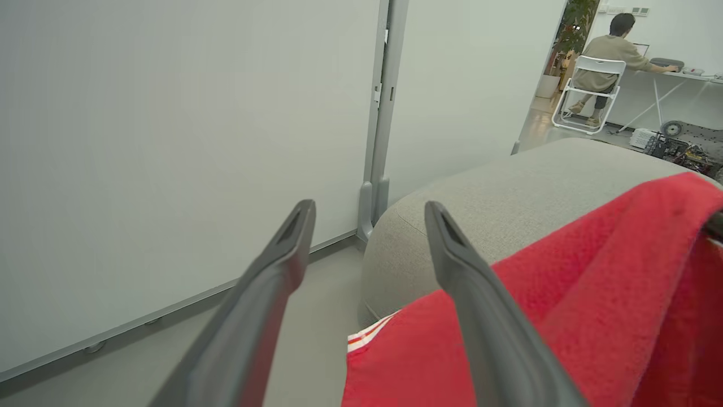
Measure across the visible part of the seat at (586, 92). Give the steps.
Real span ~ 52.6 cm
Edge pixels: (566, 84), (613, 103)
Apparent span = sqrt((613 - 566)**2 + (103 - 84)**2) = 51 px
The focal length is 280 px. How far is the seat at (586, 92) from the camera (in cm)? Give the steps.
Distance from the camera = focal length * real span / apparent span = 280 * 52.6 / 51 = 288.8 cm
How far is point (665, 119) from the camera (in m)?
2.79
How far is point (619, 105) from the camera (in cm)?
311.6
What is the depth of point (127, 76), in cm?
37.6
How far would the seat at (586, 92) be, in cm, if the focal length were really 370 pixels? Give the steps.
Distance from the camera = focal length * real span / apparent span = 370 * 52.6 / 51 = 381.6 cm
